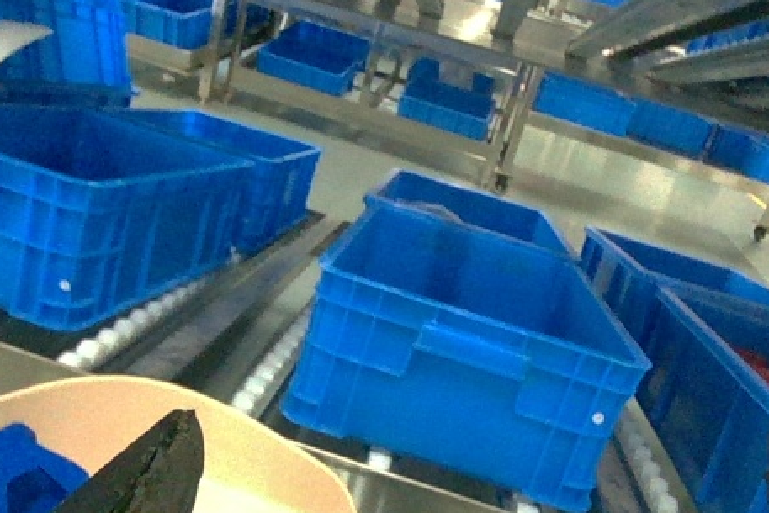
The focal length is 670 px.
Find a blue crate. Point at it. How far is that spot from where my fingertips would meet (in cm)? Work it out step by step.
Where the fingertips would meet: pixel (454, 396), depth ≈ 10.1 cm
Blue crate: pixel (465, 350), depth ≈ 58.9 cm
Ahead = object depth - fingertip depth = 58.9 - 10.1 = 48.8 cm
Right of the fingertips ≈ 5.3 cm
Down from the fingertips ≈ 7.0 cm
Distance = sqrt(ahead^2 + right^2 + down^2) = sqrt(48.8^2 + 5.3^2 + 7.0^2) = 49.6 cm
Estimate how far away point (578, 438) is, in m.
0.615
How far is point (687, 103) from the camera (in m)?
1.290
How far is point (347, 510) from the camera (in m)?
0.323
